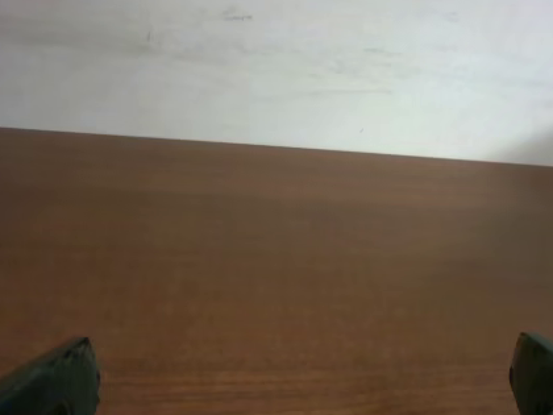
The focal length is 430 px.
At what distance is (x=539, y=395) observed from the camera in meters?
0.08

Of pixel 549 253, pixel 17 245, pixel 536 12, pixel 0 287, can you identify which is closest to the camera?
pixel 0 287

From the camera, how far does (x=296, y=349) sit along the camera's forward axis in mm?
312

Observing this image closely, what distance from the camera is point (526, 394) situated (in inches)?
3.39

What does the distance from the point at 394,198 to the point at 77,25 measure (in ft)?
1.48

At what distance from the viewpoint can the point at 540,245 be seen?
17.67 inches

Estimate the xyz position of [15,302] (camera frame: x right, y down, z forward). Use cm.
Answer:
(-19.7, 7.2, 33.7)

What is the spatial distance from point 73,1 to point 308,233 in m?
0.41

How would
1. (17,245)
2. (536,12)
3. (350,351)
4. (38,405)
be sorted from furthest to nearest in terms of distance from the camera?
(536,12) > (17,245) > (350,351) > (38,405)

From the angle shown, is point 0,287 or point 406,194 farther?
point 406,194

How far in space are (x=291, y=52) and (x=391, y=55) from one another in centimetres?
13.4

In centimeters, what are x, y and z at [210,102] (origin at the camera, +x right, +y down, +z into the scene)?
(-9.0, -14.5, 59.7)

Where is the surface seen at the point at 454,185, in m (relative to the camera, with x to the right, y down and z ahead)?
(0.242, -0.030, 0.563)

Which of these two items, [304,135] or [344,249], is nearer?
[344,249]

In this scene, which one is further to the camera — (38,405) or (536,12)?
(536,12)

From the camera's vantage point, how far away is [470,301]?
0.37 metres

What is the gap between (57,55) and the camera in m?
0.57

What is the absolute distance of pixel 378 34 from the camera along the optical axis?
21.52 inches

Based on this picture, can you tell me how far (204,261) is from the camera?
1.291 ft

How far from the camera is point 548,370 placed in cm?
7.8

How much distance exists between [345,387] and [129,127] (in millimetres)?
477

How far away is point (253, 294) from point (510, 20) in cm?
48.6
